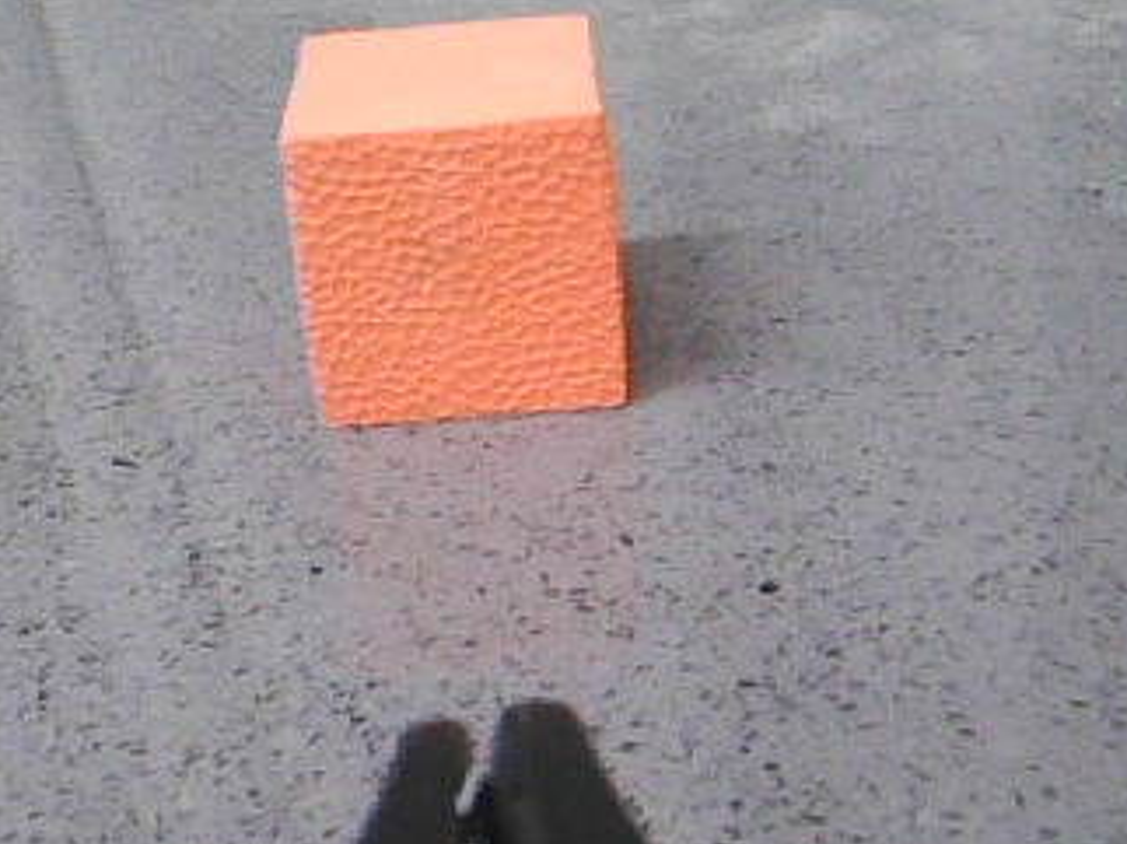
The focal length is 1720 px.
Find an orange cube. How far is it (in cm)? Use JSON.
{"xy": [449, 169], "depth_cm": 30.7}
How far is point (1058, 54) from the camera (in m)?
0.49
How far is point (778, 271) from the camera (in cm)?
37.9
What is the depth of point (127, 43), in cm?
58.4
